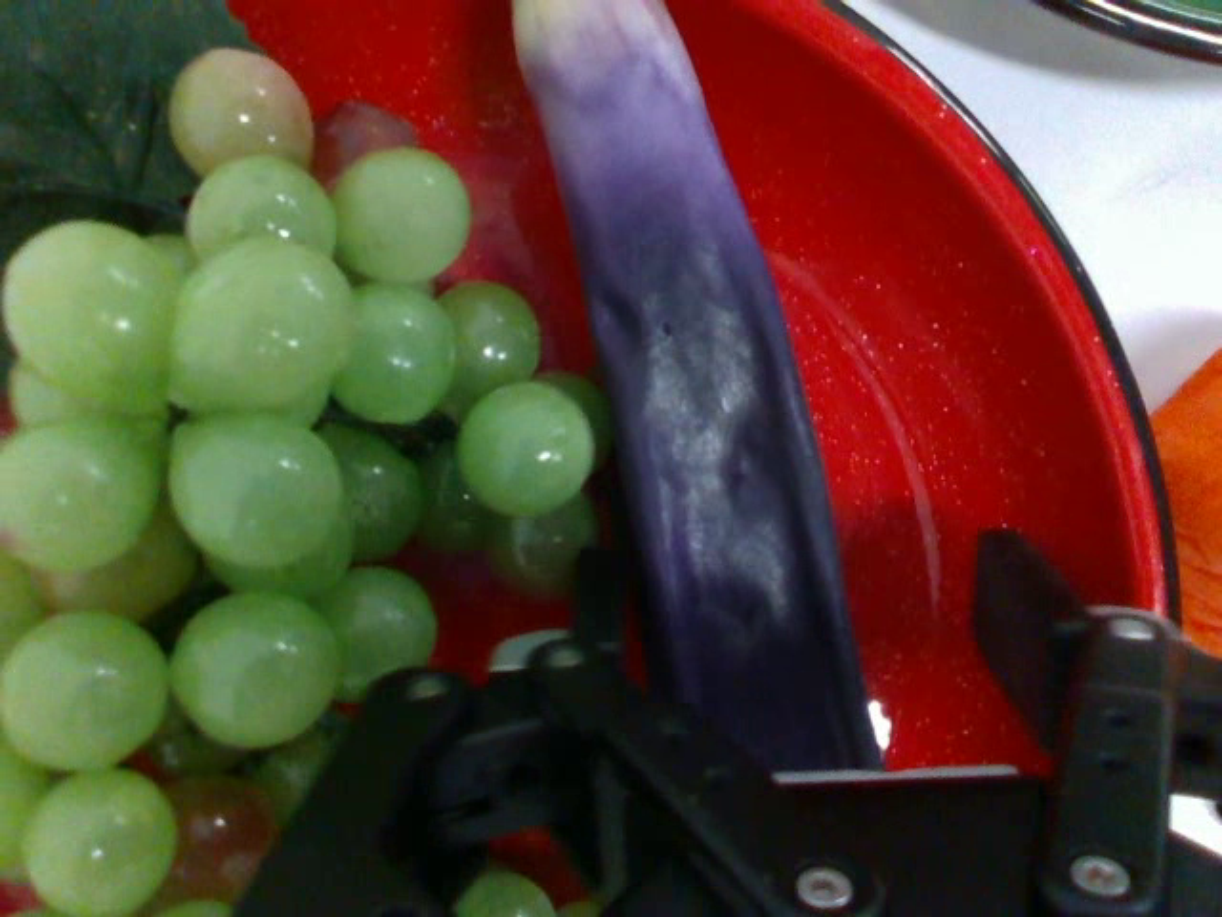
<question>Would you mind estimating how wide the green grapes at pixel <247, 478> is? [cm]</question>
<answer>2</answer>
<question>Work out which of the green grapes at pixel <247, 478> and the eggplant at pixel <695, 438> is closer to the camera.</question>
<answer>green grapes</answer>
